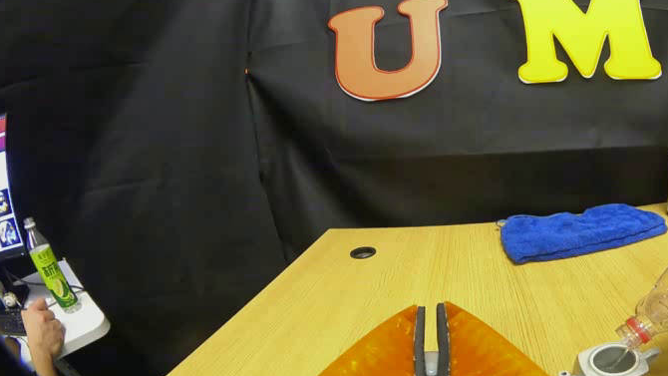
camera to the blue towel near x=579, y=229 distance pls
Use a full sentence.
In camera coordinates, the blue towel near x=579, y=229 has a depth of 46.0 centimetres.
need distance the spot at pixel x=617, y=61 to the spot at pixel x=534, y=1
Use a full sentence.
The Euclidean distance from the spot at pixel x=617, y=61 to the spot at pixel x=534, y=1 measures 24.4 centimetres.
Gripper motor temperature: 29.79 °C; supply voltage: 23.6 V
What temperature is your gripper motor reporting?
29.79 °C
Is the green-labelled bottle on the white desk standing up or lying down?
The bottle is standing upright.
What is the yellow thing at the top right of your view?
A letter M
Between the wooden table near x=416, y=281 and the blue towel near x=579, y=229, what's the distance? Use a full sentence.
The estimated distance from the blue towel near x=579, y=229 to the wooden table near x=416, y=281 is 33.2 centimetres.
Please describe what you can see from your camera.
A gripper with orange fingers is over a light wooden table with a blue cloth on it, in front of a black backdrop with big colourful letters, while a person's hand and a bottle are at a white desk on the left.
